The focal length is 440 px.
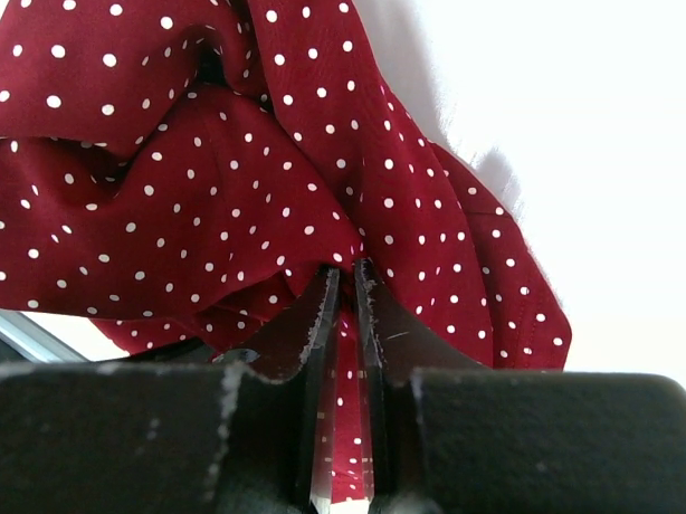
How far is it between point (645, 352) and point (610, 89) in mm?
101

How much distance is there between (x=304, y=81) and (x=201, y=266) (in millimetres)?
73

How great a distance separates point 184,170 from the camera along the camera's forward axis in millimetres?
153

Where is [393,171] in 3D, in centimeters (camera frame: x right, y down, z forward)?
(1.8, -3.0, 15.5)

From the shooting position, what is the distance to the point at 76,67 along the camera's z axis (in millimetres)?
134

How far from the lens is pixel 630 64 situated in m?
0.15

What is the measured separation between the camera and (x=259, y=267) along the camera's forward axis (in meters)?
0.16

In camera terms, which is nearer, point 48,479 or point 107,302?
point 48,479

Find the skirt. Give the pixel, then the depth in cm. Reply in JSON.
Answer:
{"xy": [208, 170], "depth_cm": 15.5}

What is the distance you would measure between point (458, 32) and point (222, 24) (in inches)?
3.46

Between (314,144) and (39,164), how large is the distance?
86mm

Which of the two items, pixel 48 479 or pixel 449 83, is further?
pixel 449 83

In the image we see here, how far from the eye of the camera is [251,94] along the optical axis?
158 mm

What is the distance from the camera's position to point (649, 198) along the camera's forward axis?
16.1 centimetres

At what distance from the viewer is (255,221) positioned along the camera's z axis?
161 mm

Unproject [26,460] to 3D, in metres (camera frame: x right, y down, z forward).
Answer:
(-0.023, 0.015, 0.033)

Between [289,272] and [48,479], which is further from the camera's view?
[289,272]

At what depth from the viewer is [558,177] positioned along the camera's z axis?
0.552ft
